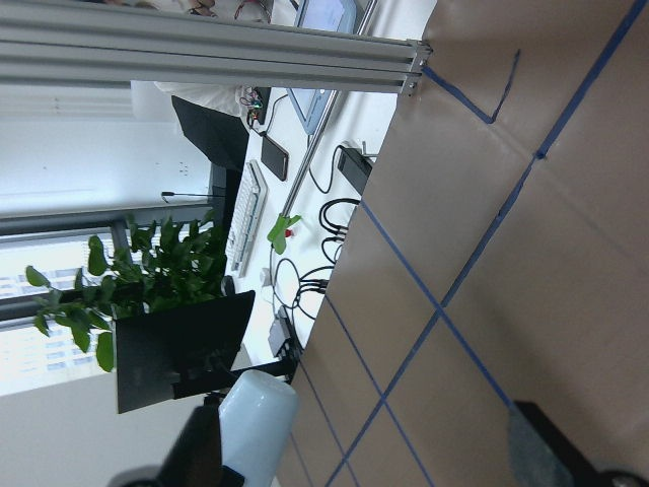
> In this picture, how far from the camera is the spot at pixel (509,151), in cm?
51.1
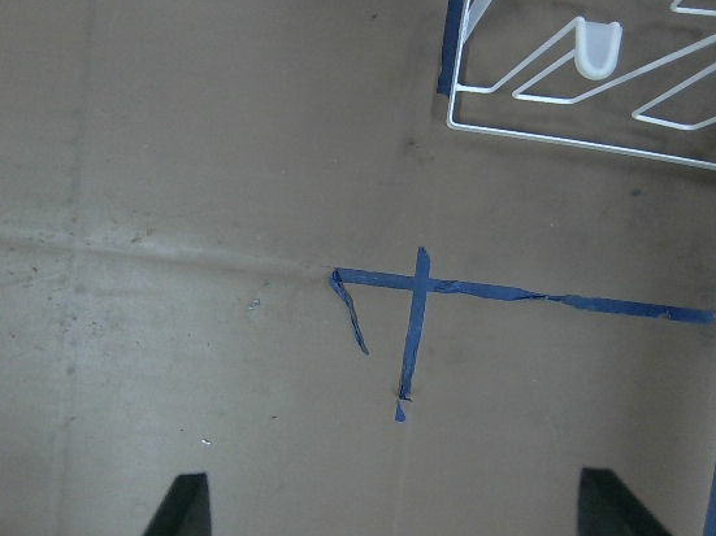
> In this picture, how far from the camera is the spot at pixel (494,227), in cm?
43.2
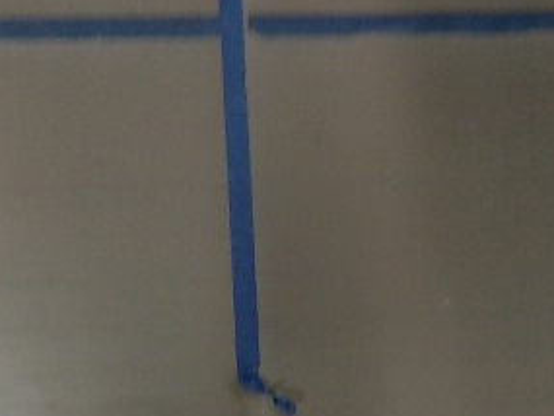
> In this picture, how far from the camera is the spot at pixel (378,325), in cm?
37.8
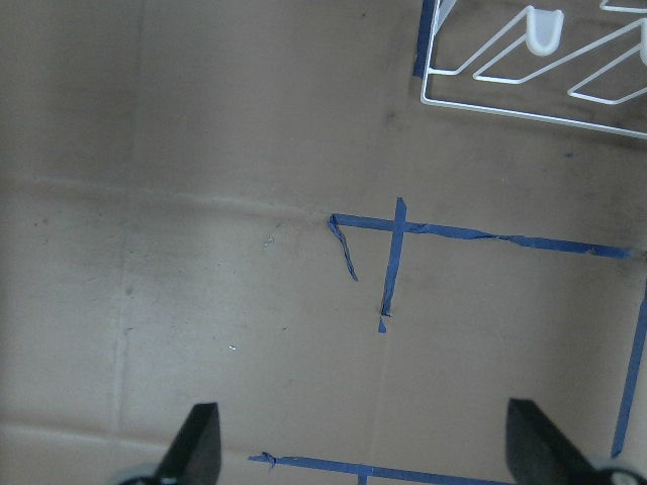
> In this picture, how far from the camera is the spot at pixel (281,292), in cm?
44.1
